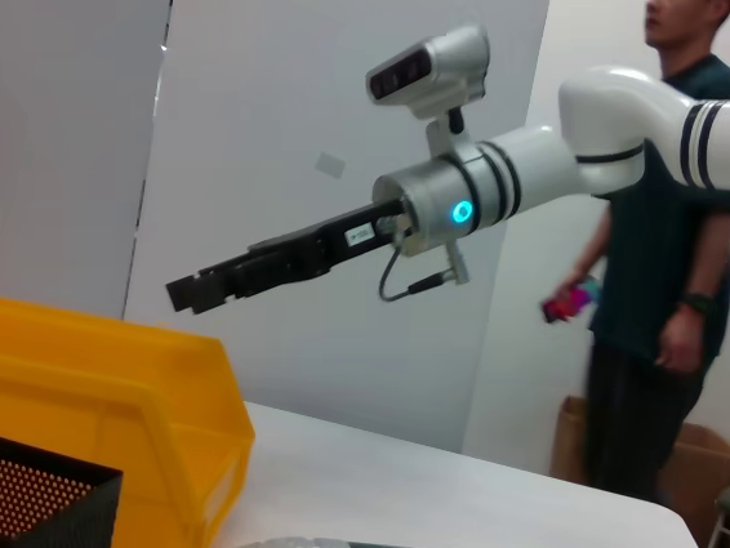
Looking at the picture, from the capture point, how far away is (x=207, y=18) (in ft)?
2.770

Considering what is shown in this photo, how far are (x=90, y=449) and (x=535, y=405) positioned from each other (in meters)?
2.110

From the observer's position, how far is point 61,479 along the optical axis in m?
0.317

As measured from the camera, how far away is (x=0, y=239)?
2.118ft

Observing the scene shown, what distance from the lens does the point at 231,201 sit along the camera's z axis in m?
0.863

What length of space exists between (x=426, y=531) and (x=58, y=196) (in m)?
0.434

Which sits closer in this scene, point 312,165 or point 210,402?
point 210,402

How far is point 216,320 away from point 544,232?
159.9 cm

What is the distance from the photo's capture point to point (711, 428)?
7.530 ft

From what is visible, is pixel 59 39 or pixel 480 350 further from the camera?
pixel 480 350

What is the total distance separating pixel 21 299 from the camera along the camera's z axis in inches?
27.29

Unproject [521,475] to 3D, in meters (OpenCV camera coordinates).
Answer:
(0.148, 0.190, 0.750)

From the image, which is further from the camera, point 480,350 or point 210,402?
point 480,350

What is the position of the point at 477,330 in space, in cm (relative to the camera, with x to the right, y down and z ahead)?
(12.5, 6.3, 87.4)

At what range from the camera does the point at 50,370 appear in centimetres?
40.3

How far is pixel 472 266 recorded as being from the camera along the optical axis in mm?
866

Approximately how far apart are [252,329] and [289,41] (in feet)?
1.040
